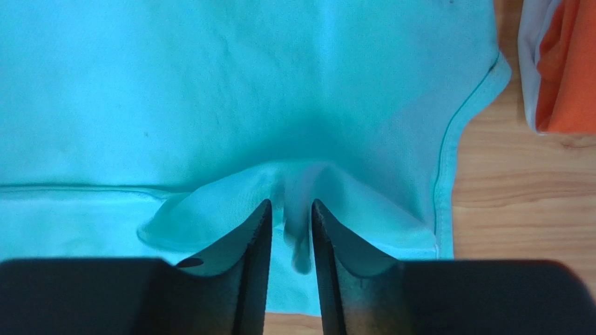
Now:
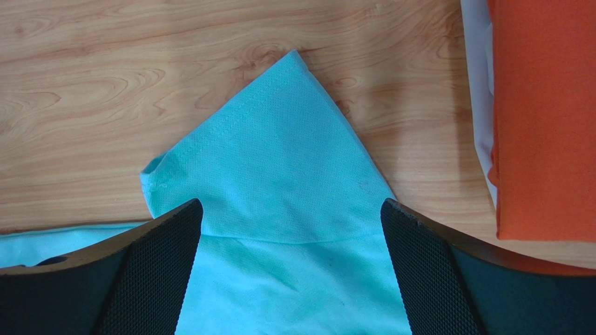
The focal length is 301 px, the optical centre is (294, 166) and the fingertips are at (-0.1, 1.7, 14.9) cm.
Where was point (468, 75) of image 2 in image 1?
out of view
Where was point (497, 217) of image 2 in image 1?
[535, 123]
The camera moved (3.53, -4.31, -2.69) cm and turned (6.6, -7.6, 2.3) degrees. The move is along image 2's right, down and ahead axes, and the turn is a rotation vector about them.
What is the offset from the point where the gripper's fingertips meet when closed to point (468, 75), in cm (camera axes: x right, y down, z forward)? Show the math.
Match in image 1: out of view, so can't triangulate
Depth by eye ≈ 18.4 cm
Right of the camera ≈ 10.8 cm
Down from the camera ≈ -5.6 cm
From the fingertips = (right, down, depth) - fingertips = (10.8, -5.6, 18.4) - (-0.1, 1.7, 14.9) = (10.9, -7.3, 3.5) cm
Between the fingers? no
